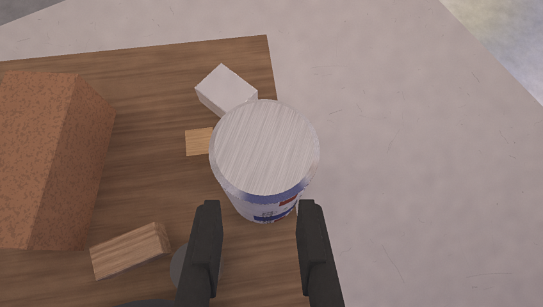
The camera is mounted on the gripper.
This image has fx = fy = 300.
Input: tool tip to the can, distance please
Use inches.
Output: 1.9 inches
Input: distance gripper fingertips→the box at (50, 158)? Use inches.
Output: 7.3 inches
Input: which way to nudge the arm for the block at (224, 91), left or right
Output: left
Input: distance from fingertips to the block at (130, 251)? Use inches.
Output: 6.5 inches
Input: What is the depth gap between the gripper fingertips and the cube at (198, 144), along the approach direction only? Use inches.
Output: 5.6 inches
